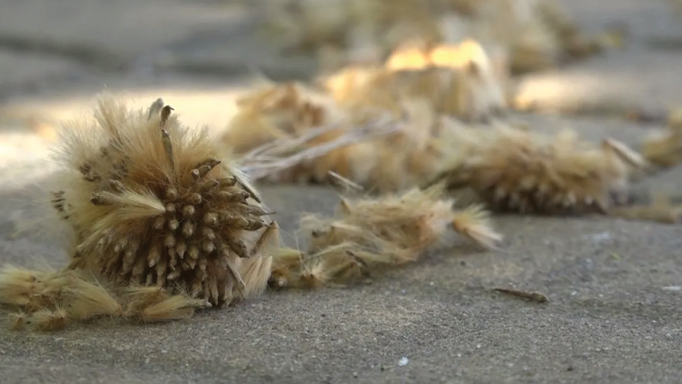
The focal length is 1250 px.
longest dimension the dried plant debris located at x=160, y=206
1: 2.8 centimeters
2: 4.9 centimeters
1
